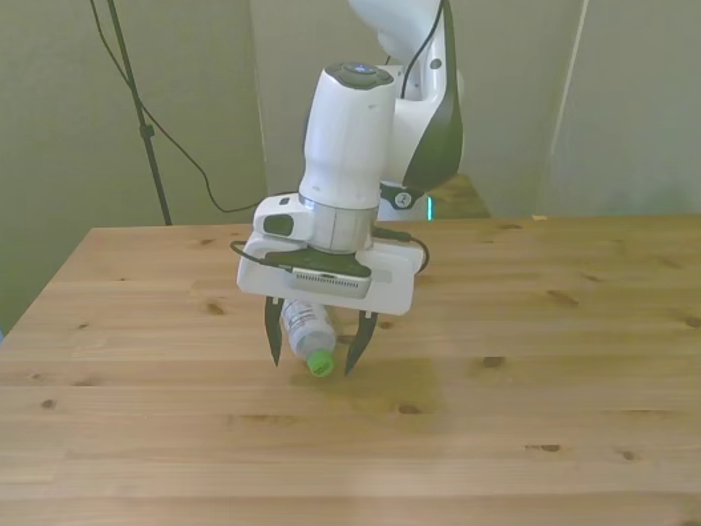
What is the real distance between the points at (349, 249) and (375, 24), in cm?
32.8
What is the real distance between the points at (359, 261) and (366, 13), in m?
0.335
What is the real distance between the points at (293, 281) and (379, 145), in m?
0.180
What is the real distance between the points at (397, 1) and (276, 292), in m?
0.381
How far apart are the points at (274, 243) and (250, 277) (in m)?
0.056
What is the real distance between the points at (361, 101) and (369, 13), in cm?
25.2
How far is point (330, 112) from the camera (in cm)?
49.2
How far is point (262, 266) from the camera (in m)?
0.583
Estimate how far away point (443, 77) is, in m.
0.606
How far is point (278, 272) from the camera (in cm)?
58.4
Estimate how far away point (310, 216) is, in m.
0.533
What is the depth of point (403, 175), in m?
0.592
